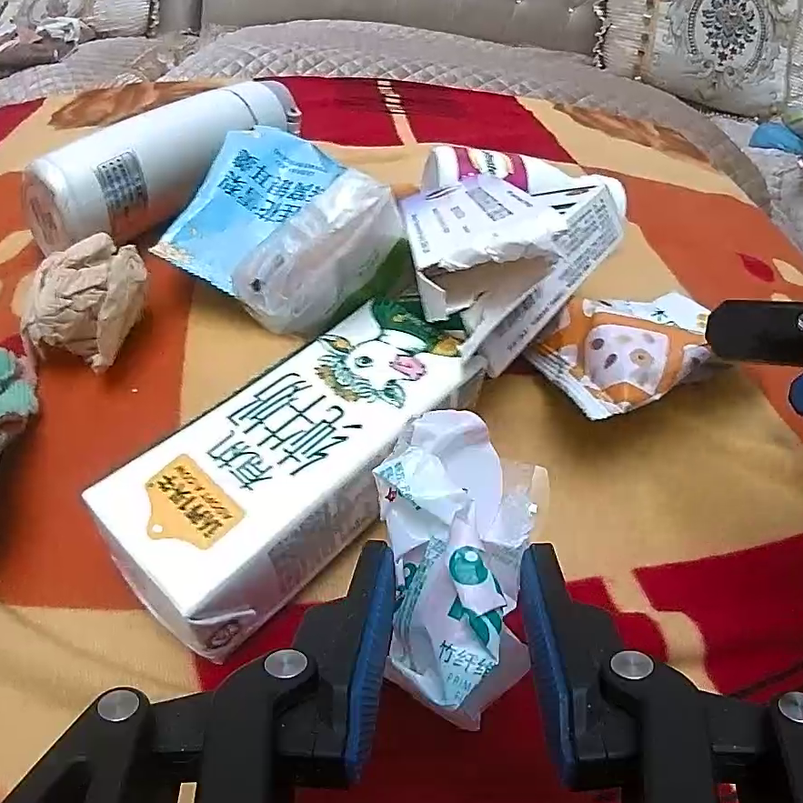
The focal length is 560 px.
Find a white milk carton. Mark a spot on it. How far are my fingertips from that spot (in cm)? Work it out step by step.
Where the fingertips would meet: at (455, 573), depth: about 13.1 cm
White milk carton: at (283, 470), depth: about 13.5 cm
Forward = object depth - fingertip depth = 13.5 - 13.1 = 0.4 cm
Right of the fingertips: about -4.3 cm
Down from the fingertips: about -2.4 cm
Distance = sqrt(forward^2 + right^2 + down^2) = sqrt(0.4^2 + (-4.3)^2 + (-2.4)^2) = 4.9 cm
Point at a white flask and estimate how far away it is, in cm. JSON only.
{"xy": [146, 161], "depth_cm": 22.2}
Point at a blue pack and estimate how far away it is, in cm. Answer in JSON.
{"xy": [283, 234], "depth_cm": 15.0}
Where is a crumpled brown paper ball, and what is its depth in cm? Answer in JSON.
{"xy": [87, 297], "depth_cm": 17.6}
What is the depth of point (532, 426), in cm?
21.1
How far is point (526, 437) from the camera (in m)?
0.207
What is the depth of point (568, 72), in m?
1.064
